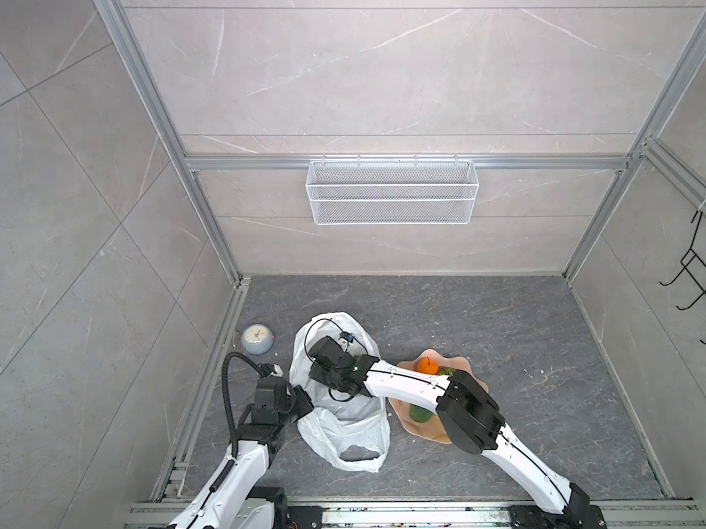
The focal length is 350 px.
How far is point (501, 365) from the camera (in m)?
1.007
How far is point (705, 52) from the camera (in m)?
0.738
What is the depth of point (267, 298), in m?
1.162
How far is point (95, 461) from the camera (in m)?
0.678
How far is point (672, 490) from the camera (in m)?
0.843
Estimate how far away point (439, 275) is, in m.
1.235
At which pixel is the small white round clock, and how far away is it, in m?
(257, 339), 1.009 m
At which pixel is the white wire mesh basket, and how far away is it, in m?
(438, 197), 0.951 m
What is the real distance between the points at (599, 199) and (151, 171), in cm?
120.6
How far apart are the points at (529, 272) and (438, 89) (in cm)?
71.3
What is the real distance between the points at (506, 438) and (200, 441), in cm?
72.7
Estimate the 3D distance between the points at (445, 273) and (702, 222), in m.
0.684
